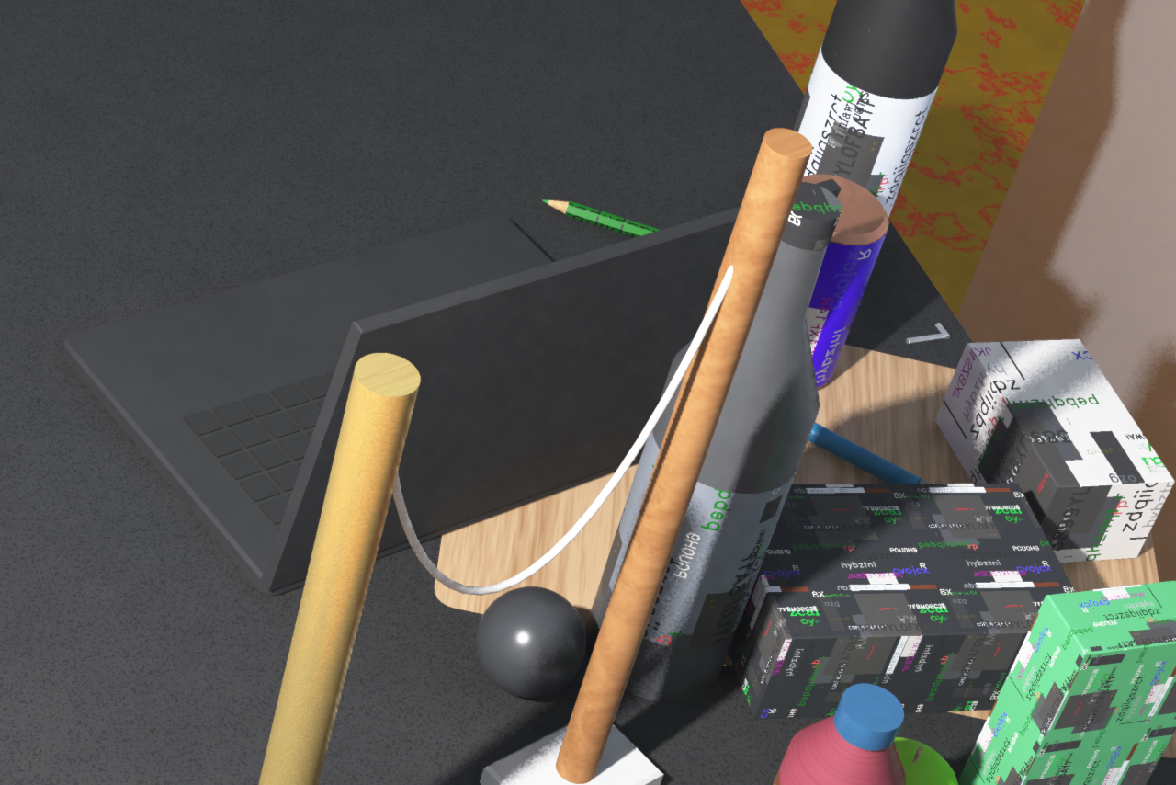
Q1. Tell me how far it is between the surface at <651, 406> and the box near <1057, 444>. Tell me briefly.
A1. Approximately 0.24 metres.

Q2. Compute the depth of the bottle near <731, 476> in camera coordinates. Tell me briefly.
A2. Around 1.31 metres.

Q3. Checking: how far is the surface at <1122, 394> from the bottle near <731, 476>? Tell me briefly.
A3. Close to 0.89 metres.

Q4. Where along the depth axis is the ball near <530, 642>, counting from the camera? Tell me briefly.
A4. Close to 1.35 metres.

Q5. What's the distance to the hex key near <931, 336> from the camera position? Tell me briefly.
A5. About 1.71 metres.

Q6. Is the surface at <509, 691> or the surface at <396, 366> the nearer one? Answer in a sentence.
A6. The surface at <396, 366> is closer.

